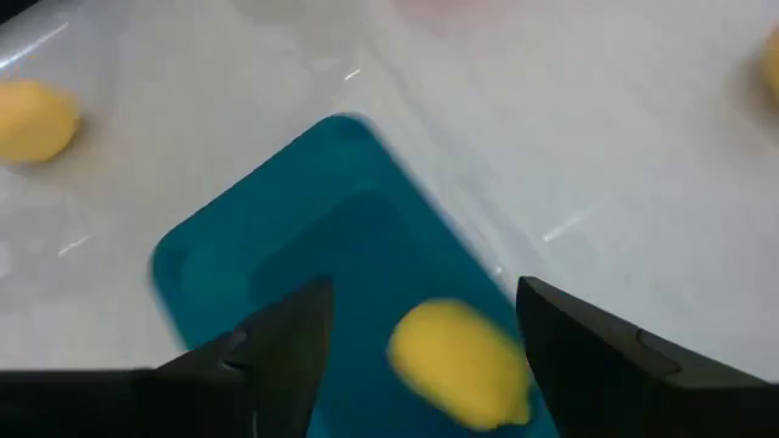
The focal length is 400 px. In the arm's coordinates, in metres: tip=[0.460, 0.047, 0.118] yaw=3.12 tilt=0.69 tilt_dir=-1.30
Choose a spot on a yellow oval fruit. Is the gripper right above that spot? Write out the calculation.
Yellow oval fruit: pixel (458, 363)
Where the gripper would land: (453, 309)
Gap right in the image: about 0.001 m
Gap up in the image: about -0.023 m
Image right, in the arm's axes = (cos(yaw), sin(yaw)) = (cos(3.12), sin(3.12)) = (-1.000, 0.022)
Image up, in the arm's axes = (-sin(yaw), cos(yaw)) = (-0.022, -1.000)
Move = gap right * image right + gap up * image up = 0.001 * (-1.000, 0.022) + (-0.023) * (-0.022, -1.000) = (0.000, 0.023) m
Goal = tip + move = (0.460, 0.047) + (0.000, 0.023) = (0.460, 0.070) m
Distance to move = sqrt(0.000^2 + 0.023^2) = 0.023 m
Lined up (within 0.02 m)? 0.023 >= 0.02, so no
